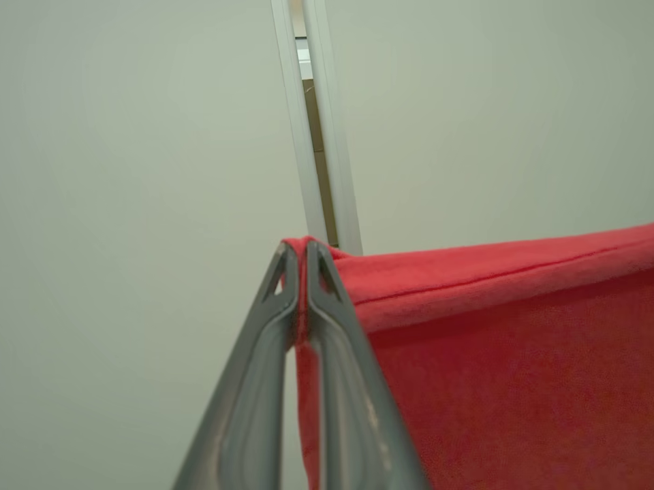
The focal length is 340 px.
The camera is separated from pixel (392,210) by 65 centimeters.
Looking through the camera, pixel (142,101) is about 54 centimeters away.
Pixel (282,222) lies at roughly 61 centimeters from the camera.
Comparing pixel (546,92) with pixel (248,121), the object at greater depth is pixel (546,92).
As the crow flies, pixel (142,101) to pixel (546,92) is 79 centimeters.
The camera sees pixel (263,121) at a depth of 59 centimeters.
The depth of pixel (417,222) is 66 centimeters.
